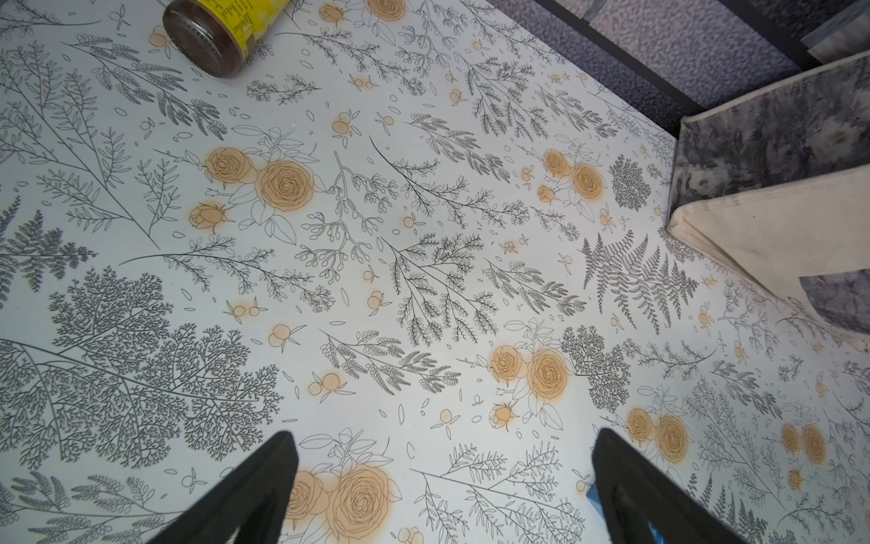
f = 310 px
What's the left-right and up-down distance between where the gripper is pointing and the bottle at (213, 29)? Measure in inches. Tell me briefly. Move the gripper 5.9 inches to the left and 5.1 inches up.
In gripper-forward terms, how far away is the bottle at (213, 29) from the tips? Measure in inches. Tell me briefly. About 7.3 inches along the axis.
